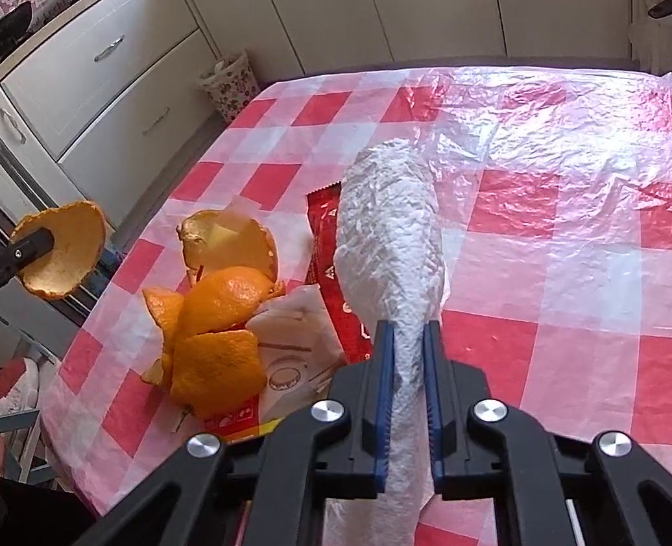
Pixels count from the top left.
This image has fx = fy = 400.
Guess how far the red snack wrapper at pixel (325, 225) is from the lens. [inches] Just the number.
10
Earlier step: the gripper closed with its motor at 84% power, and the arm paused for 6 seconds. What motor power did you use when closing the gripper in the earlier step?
The gripper closed with its motor at 84% power.
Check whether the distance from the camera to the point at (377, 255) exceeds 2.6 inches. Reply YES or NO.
YES
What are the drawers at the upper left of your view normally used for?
Storing household items.
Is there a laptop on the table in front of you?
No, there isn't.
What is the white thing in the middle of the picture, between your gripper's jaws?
It is a crumpled piece of white paper towel or tissue.
